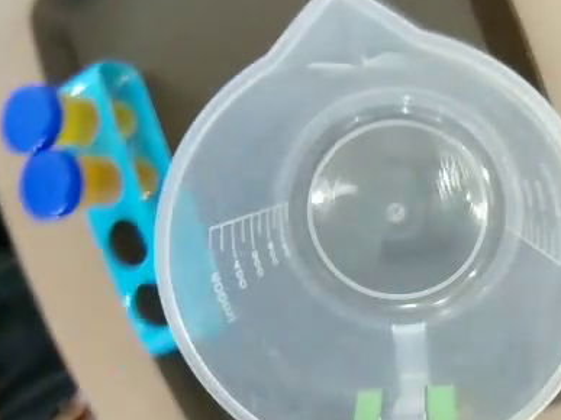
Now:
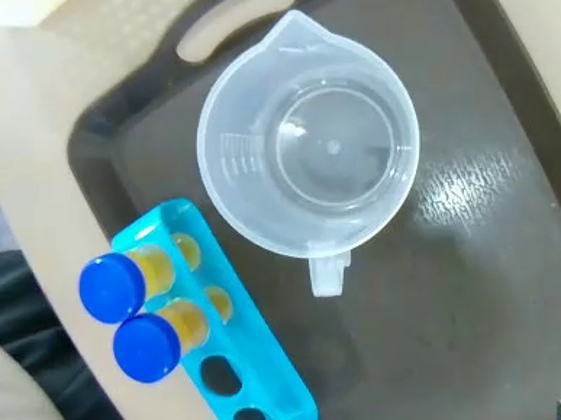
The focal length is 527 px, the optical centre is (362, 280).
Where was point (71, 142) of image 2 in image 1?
[35, 4]
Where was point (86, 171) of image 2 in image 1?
[43, 33]
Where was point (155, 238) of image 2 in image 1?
[90, 92]
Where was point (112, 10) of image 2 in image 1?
out of view
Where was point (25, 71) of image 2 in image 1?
out of view
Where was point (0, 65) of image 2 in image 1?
out of view
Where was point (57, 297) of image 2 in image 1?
out of view
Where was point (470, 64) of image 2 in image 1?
out of view
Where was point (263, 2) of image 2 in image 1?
out of view
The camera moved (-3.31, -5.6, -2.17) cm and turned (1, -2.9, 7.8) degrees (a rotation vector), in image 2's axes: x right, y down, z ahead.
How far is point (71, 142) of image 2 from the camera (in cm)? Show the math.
Match in image 1: (35, 4)
Lens distortion: too large to triangulate
Depth by eye ≈ 30.4 cm
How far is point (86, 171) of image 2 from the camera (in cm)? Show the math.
Match in image 1: (43, 33)
Lens distortion: too large to triangulate
Depth by eye ≈ 31.3 cm
